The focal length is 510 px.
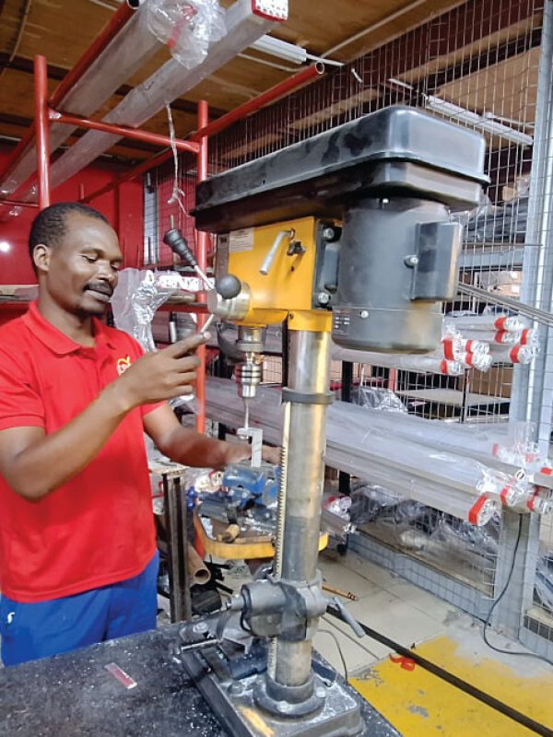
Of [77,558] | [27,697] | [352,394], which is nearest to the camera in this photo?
[27,697]

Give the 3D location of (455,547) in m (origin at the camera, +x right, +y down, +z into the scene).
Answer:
(0.92, 0.92, 2.61)

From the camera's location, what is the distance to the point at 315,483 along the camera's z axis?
602mm

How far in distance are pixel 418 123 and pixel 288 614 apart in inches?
21.1

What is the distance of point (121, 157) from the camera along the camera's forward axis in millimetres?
4402

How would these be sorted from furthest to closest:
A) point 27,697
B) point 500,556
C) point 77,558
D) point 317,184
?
point 500,556 → point 77,558 → point 27,697 → point 317,184

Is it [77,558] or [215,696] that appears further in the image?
[77,558]

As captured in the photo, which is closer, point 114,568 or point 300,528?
point 300,528

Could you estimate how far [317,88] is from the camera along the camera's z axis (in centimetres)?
306

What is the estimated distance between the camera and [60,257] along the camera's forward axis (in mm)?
1105

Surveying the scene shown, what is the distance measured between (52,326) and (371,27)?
7.00 ft

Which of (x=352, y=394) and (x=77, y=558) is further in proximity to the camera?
(x=352, y=394)

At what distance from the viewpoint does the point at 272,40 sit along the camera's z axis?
1835 millimetres

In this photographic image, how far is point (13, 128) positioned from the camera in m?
3.82

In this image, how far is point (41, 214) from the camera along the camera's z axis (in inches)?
47.3

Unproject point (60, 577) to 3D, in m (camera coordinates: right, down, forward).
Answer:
(-0.44, 0.42, 1.02)

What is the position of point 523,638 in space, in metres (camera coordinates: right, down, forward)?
(1.03, 1.12, 2.10)

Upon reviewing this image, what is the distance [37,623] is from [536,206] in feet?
7.25

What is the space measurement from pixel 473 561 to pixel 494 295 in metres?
2.01

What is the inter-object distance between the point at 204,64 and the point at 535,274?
1504mm

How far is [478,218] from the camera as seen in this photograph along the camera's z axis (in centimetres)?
244

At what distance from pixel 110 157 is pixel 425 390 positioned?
3291 millimetres

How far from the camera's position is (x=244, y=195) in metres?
0.62
